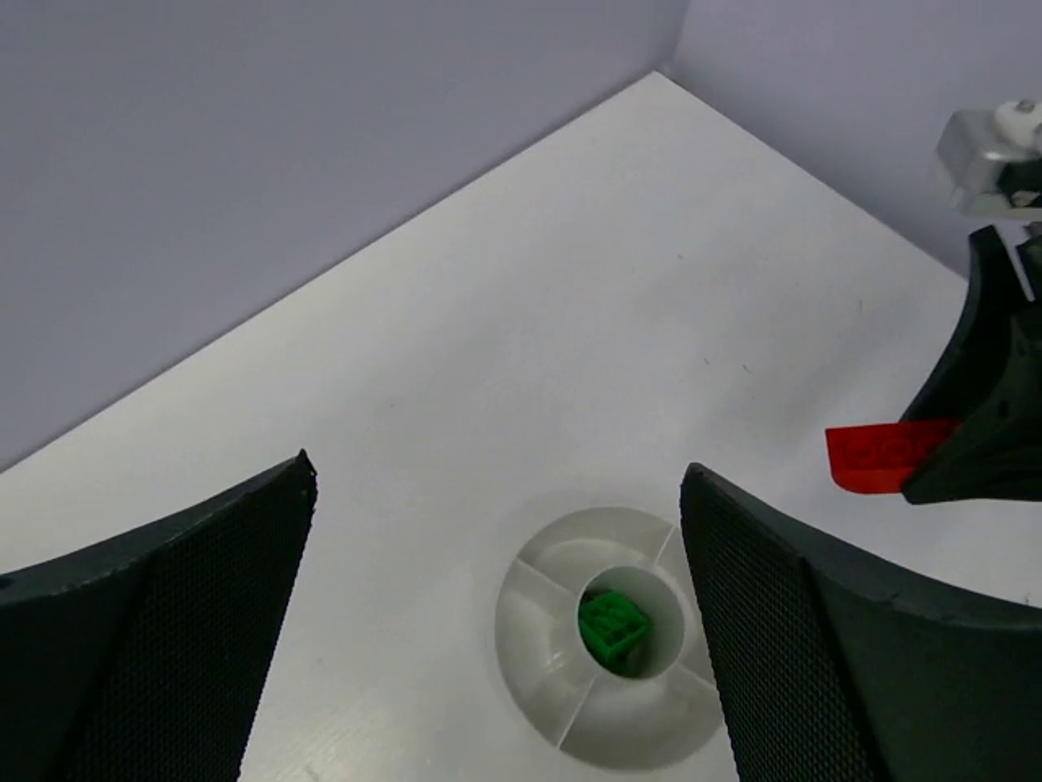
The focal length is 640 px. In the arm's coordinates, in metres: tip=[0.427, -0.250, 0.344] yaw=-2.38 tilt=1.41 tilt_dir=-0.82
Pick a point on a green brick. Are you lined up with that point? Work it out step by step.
Green brick: at (616, 626)
Spot straight below the gripper: (471, 664)
Gap right in the picture ≈ 0.085 m
Gap up in the picture ≈ 0.014 m
Picture right, in the arm's axes = (cos(yaw), sin(yaw)) = (cos(-2.38), sin(-2.38)) = (-0.724, -0.690)
Picture up, in the arm's axes = (-sin(yaw), cos(yaw)) = (0.690, -0.724)
Move = gap right × picture right + gap up × picture up = 0.085 × (-0.724, -0.690) + 0.014 × (0.690, -0.724) = (-0.052, -0.069) m
New position = tip + move = (0.427, -0.250) + (-0.052, -0.069) = (0.375, -0.319) m
Distance to move = √((-0.052)² + (-0.069)²) = 0.086 m
Lined up (within 0.02 m)? 0.086 ≥ 0.02, so no
